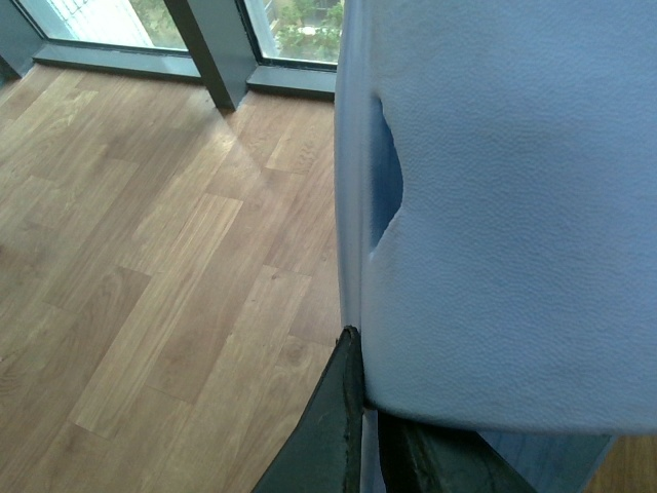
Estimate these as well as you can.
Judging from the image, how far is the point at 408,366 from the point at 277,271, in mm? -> My estimate is 710 millimetres.
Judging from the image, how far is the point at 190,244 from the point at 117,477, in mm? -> My estimate is 427 millimetres.
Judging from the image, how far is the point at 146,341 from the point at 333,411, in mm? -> My estimate is 770 millimetres.
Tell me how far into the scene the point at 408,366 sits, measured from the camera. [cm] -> Close to 6.9 centimetres.
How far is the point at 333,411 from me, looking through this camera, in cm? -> It's roughly 6.7 centimetres from the lens.
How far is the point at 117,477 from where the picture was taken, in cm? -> 63.2 centimetres or so.
